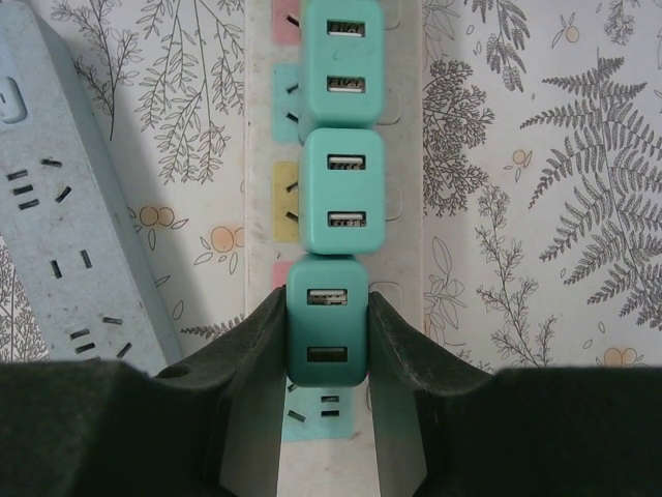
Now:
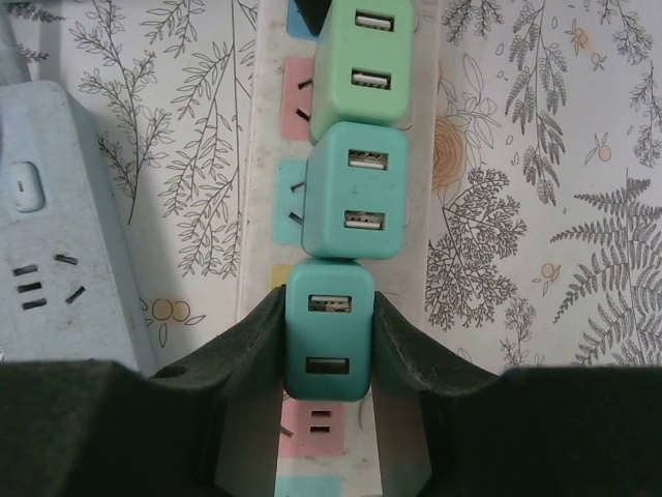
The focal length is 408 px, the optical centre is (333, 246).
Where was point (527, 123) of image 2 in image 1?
[487, 11]
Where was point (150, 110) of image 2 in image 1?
[118, 32]
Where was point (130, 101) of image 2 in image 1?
[99, 25]
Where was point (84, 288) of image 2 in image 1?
[70, 188]
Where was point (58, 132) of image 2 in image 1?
[30, 47]
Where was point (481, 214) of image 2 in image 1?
[446, 106]
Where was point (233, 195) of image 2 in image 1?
[203, 105]
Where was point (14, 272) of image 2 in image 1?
[8, 177]
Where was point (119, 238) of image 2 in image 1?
[101, 150]
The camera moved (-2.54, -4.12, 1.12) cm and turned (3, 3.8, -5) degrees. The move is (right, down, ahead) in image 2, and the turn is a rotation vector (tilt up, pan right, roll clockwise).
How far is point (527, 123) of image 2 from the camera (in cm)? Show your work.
Same point in image 1: (487, 11)
Lens distortion: small
With the camera's turn undone = (487, 11) rotated by (-3, -3.8, 5) degrees = (471, 56)
Parallax in y = 56 − 123 = -67 px
Pixels from centre = 56 − 246 = -190 px
Depth = (focal length × move down − pixels from centre × move ahead) ÷ parallax = (408 × (-4.12) − (-190) × 1.12) ÷ (-67) = (-1680.96 − (-212.8)) ÷ (-67) = -1468.16 ÷ (-67) = 21.9 cm
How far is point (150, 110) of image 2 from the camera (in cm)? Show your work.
Same point in image 1: (118, 32)
Lens distortion: small
With the camera's turn undone = (118, 32) rotated by (-3, -3.8, 5) degrees = (108, 32)
Parallax in y = 32 − 110 = -78 px
Pixels from centre = 32 − 246 = -214 px
Depth = (focal length × move down − pixels from centre × move ahead) ÷ parallax = (408 × (-4.12) − (-214) × 1.12) ÷ (-78) = (-1680.96 − (-239.68)) ÷ (-78) = -1441.28 ÷ (-78) = 18.5 cm
